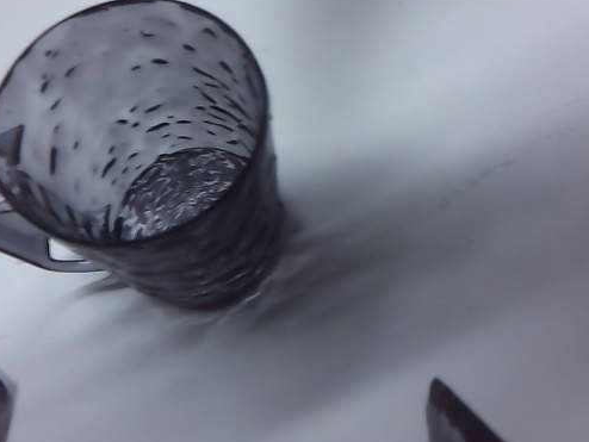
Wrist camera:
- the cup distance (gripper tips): 15 cm
